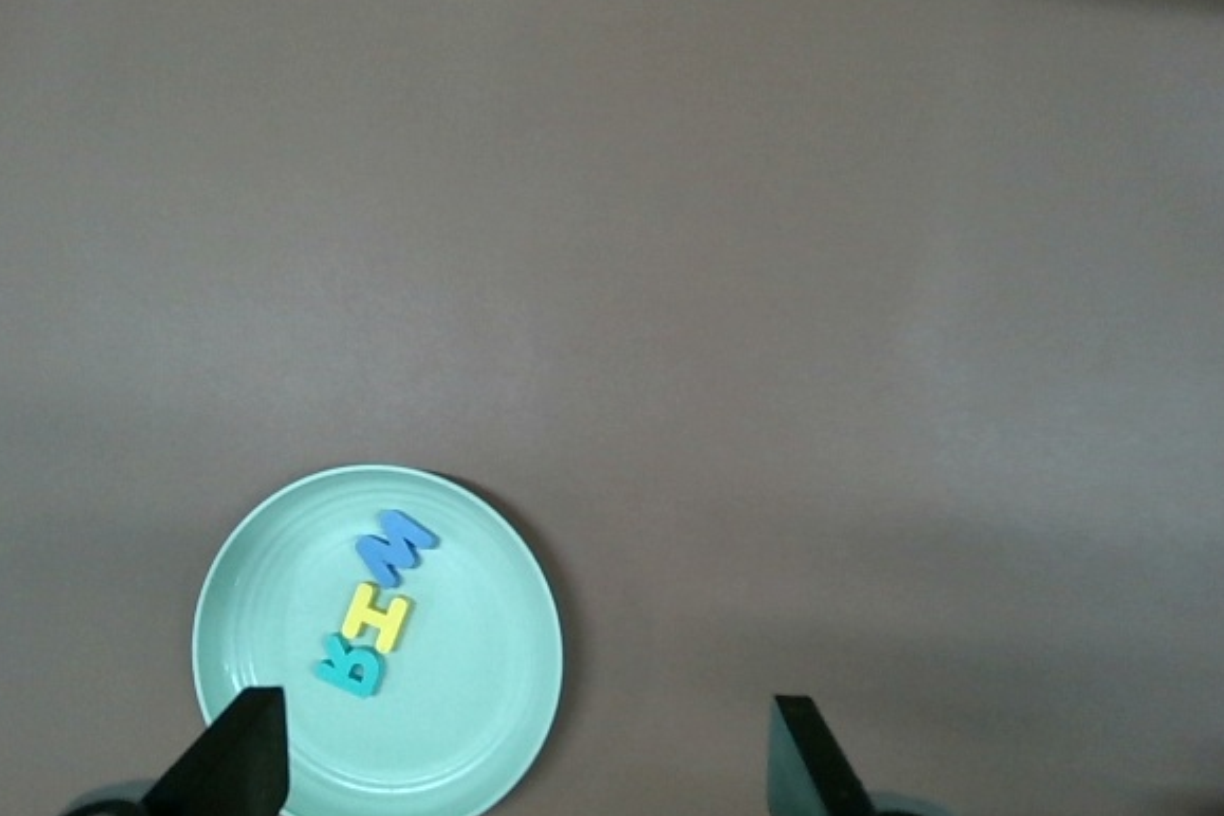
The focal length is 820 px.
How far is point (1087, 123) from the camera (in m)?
0.435
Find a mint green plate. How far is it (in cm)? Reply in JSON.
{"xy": [402, 764], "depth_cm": 44.4}
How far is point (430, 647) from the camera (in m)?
0.446
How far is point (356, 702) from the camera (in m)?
0.449
